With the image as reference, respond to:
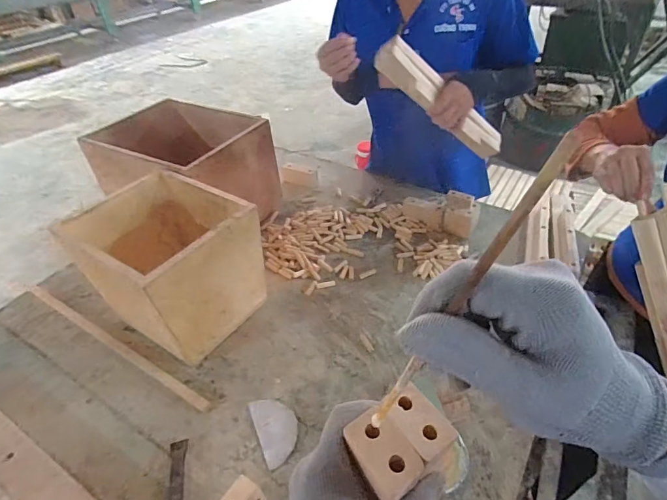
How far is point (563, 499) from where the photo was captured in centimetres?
54.6

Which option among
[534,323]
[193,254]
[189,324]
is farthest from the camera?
[189,324]

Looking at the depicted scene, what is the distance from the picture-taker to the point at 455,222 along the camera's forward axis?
960 millimetres

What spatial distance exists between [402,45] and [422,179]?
0.427m

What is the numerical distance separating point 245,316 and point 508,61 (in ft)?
2.617

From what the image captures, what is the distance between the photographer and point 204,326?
74.5cm

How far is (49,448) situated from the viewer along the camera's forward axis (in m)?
0.658

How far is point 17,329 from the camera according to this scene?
0.884 metres

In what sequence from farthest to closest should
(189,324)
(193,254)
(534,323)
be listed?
(189,324) > (193,254) > (534,323)

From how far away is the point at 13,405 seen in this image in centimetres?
72.6

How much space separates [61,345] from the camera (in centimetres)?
83.6

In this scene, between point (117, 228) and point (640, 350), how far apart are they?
1.006m

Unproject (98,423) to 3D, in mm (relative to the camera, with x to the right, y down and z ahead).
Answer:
(-370, 275, 691)

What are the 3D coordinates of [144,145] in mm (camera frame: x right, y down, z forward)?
(-469, -262, 1078)

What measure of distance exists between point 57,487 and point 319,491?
0.518 metres

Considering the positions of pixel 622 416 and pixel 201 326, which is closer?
pixel 622 416

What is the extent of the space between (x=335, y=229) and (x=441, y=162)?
331 millimetres

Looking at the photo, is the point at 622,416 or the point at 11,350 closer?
the point at 622,416

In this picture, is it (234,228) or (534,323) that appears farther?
(234,228)

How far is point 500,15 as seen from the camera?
2.869 ft

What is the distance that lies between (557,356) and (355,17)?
1002mm

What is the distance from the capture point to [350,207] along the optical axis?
110.0 centimetres

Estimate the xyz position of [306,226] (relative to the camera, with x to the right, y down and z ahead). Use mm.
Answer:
(-65, -58, 1036)
